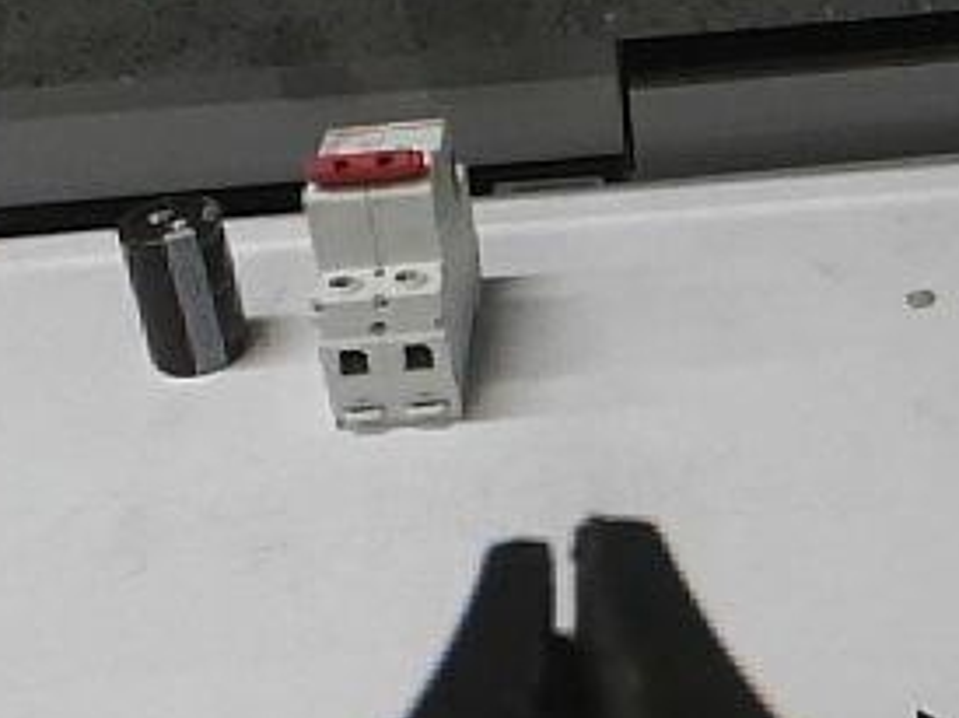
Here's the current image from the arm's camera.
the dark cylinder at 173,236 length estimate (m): 0.05
